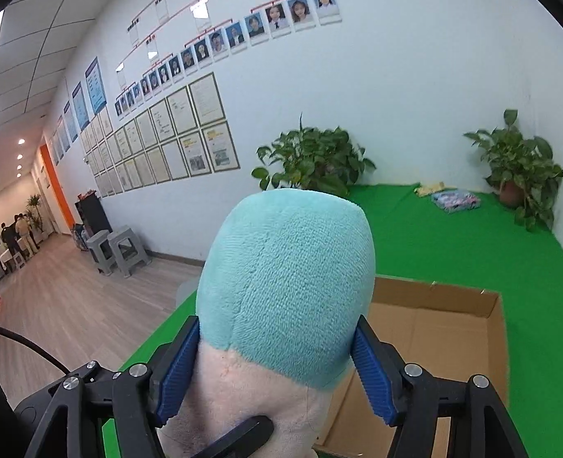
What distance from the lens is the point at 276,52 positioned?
1.098 metres

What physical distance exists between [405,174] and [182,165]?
1.609 meters

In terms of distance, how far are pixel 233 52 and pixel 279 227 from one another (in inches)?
60.72

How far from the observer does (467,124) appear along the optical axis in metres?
0.827

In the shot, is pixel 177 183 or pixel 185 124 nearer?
pixel 185 124

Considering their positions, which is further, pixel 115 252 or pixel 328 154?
pixel 115 252

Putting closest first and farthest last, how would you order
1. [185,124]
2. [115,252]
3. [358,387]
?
1. [358,387]
2. [185,124]
3. [115,252]

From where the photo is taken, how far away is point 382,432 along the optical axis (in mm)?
308

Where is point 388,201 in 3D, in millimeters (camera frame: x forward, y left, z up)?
(1116, -505, 136)

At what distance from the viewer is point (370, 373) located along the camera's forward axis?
0.269ft

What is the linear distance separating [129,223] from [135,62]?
6.683 feet

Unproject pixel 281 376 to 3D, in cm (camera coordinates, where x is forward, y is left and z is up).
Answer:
(8.9, 0.0, -5.9)

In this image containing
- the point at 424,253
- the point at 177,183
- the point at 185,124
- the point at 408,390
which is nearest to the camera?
the point at 408,390

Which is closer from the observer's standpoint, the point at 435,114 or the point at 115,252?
the point at 435,114

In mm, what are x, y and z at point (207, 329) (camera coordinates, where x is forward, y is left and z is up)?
(97, 32, -42)

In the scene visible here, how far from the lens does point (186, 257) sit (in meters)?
2.481

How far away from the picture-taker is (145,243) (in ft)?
9.419

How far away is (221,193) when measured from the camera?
5.901 feet

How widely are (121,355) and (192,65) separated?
2.242m

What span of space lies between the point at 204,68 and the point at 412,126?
1273 millimetres

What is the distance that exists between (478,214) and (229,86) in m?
1.480

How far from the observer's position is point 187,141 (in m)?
1.723

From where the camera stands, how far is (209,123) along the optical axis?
1545 millimetres
